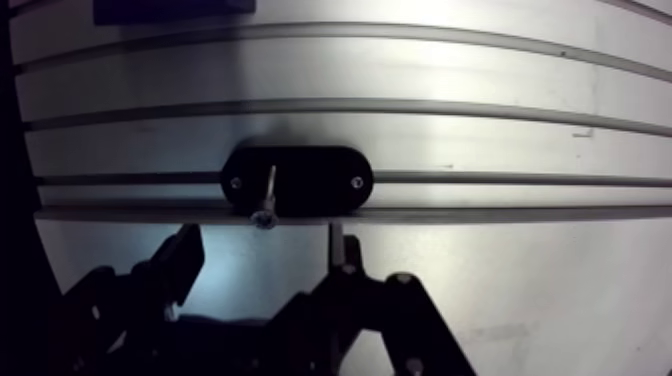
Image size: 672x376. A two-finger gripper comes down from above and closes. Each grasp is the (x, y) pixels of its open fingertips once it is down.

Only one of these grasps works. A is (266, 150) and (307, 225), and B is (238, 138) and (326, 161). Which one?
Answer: A

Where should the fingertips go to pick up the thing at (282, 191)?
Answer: [[284, 228], [288, 162]]

